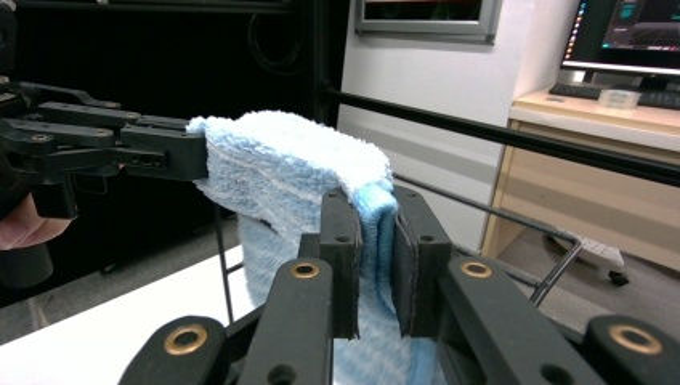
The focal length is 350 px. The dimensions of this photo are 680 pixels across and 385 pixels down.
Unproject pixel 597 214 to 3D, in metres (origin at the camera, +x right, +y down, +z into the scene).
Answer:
(0.856, 0.074, 1.148)

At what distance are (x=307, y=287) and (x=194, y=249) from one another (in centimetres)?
168.5

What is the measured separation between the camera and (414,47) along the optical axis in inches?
54.48

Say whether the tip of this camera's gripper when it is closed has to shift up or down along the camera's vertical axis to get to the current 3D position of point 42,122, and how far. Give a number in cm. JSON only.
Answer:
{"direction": "up", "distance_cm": 3.9}

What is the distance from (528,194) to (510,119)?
294 millimetres

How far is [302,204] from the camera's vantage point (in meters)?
0.12

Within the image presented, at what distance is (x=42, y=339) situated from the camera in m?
0.43

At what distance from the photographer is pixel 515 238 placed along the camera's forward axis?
1.73m

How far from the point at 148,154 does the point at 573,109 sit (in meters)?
1.26

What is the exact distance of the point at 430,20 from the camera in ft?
4.22

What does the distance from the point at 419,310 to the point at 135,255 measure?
1676mm

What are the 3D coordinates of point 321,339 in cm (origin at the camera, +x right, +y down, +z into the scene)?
(-0.3, 2.1, 4.9)

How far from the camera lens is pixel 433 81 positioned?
1.37 meters

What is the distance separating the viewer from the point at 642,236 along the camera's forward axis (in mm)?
1076

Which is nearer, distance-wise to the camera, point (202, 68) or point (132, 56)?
point (132, 56)

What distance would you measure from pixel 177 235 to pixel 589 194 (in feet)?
5.39

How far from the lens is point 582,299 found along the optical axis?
1356 mm

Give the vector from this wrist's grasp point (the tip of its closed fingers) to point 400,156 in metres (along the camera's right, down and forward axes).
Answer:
(0.273, -0.171, 1.505)

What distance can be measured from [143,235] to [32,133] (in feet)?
4.95

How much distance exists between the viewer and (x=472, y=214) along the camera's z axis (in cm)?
143.8

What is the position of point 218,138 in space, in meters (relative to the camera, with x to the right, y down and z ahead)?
(-0.059, -0.026, 0.169)

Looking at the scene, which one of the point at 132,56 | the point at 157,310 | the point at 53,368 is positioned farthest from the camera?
the point at 132,56

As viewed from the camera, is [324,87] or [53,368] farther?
[324,87]

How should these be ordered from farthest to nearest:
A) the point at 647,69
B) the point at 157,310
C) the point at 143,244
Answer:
the point at 143,244 > the point at 647,69 > the point at 157,310

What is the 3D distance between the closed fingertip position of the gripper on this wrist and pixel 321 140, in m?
0.03

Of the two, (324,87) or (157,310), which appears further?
(324,87)

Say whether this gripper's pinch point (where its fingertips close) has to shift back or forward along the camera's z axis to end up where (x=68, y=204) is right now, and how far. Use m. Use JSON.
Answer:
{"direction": "forward", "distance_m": 0.062}
